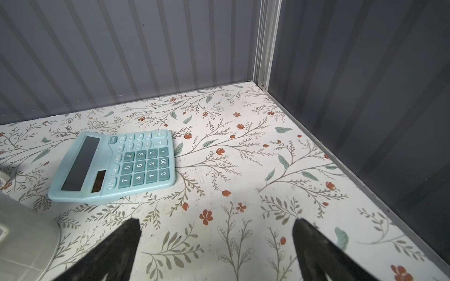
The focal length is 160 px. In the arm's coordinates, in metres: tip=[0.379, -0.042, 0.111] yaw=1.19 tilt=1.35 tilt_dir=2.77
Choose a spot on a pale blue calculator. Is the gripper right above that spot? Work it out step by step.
Pale blue calculator: pixel (117, 165)
Where the gripper would land: (218, 273)
Error right in the picture ≈ -0.148 m
Error up in the picture ≈ 0.114 m
Picture right, in the arm's axes = (cos(yaw), sin(yaw)) = (cos(1.19), sin(1.19)) = (0.372, 0.928)
Picture up, in the arm's axes = (-sin(yaw), cos(yaw)) = (-0.928, 0.372)
Move = error right * picture right + error up * picture up = -0.148 * (0.372, 0.928) + 0.114 * (-0.928, 0.372) = (-0.161, -0.095) m
Goal = tip + move = (0.379, -0.042) + (-0.161, -0.095) = (0.218, -0.137) m
Distance to move = sqrt((-0.161)^2 + (-0.095)^2) = 0.187 m
Lined up (within 0.02 m)? 0.187 >= 0.02, so no
